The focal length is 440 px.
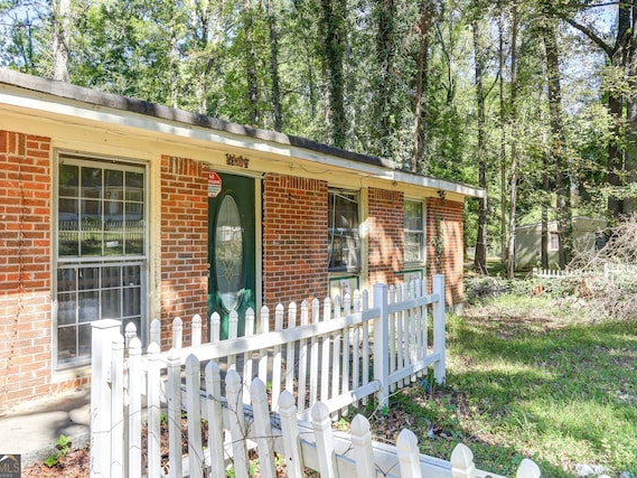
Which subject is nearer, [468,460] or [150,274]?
[468,460]

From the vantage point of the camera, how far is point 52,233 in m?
3.79

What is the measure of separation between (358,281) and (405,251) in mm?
1782

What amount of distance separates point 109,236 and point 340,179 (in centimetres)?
385

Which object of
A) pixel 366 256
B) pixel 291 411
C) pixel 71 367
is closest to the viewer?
pixel 291 411

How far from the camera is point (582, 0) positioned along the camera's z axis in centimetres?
1486

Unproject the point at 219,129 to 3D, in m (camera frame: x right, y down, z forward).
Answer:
(-0.96, -1.07, 4.29)

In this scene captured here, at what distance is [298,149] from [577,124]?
493 inches

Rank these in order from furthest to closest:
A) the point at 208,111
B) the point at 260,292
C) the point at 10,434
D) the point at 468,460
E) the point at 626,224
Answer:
the point at 208,111 → the point at 626,224 → the point at 260,292 → the point at 10,434 → the point at 468,460

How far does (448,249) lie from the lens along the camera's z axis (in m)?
10.2

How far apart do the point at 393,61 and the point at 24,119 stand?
1099 centimetres

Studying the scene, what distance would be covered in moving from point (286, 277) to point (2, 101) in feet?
12.9

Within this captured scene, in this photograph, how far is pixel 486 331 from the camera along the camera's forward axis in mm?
8147

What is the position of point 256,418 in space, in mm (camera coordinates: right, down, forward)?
(-219, 636, 1566)

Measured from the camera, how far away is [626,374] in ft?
17.9

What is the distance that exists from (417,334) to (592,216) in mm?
13522

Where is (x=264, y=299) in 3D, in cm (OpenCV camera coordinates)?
(-72, 80, 587)

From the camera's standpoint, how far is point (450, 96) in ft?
65.4

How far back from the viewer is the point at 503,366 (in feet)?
18.8

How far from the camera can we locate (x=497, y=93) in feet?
64.2

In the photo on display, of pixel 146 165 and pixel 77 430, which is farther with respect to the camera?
pixel 146 165

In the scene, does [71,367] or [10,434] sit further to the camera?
[71,367]

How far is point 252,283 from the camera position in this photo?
5.82 meters
